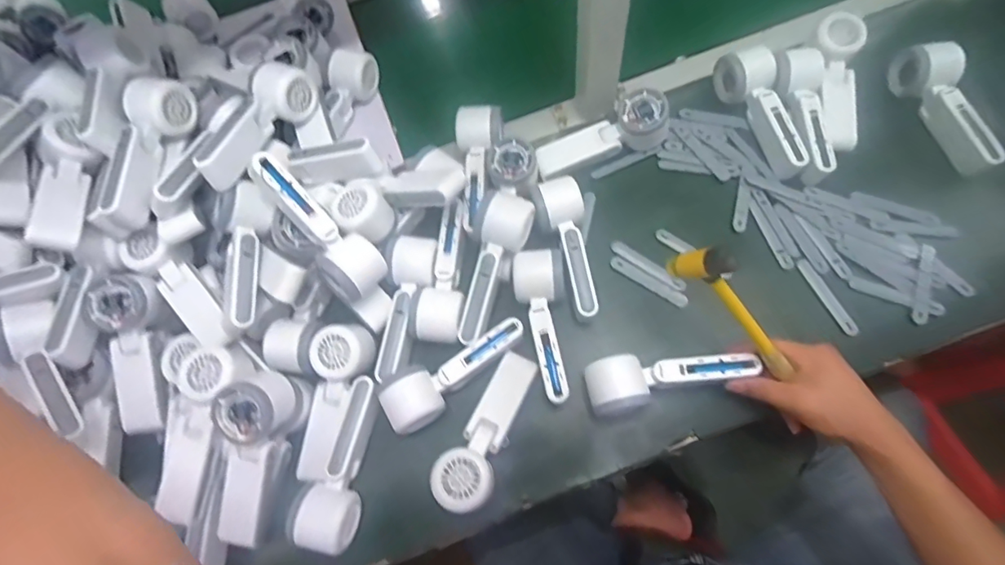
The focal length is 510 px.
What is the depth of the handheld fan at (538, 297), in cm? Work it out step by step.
Edges: (529, 250), (554, 404)
True span ≈ 16.8 cm
Apparent span = sqrt((554 - 529)^2 + (404 - 250)^2) = 156 px
Distance from the camera = focal length * true span / apparent span = 510 * 16.8 / 156 = 54.9 cm
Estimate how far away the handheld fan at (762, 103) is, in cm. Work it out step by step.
Edges: (737, 50), (783, 179)
True span ≈ 16.4 cm
Apparent span = sqrt((783 - 737)^2 + (179 - 50)^2) = 137 px
Distance from the camera = focal length * true span / apparent span = 510 * 16.4 / 137 = 61.1 cm
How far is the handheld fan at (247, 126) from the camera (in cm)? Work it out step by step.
Edges: (197, 169), (307, 73)
True span ≈ 15.8 cm
Apparent span = sqrt((307 - 197)^2 + (169 - 73)^2) = 146 px
Distance from the camera = focal length * true span / apparent span = 510 * 15.8 / 146 = 55.2 cm
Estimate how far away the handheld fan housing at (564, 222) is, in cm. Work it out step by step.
Edges: (555, 178), (583, 321)
True span ≈ 16.4 cm
Apparent span = sqrt((583 - 555)^2 + (321 - 178)^2) = 146 px
Distance from the camera = focal length * true span / apparent span = 510 * 16.4 / 146 = 57.3 cm
